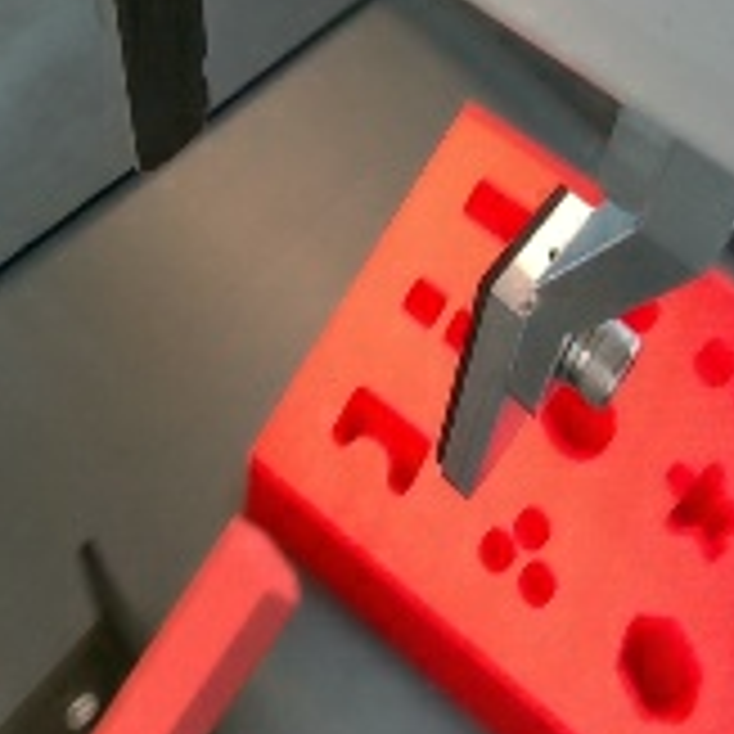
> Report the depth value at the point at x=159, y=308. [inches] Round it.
16
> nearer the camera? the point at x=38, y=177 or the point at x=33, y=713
point at x=33, y=713
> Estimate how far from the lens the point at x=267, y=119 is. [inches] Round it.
19
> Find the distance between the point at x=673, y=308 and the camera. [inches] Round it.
16
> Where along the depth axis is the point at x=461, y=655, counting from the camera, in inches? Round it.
12
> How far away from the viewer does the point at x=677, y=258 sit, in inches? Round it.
4
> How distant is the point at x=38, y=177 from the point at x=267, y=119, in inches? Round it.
6
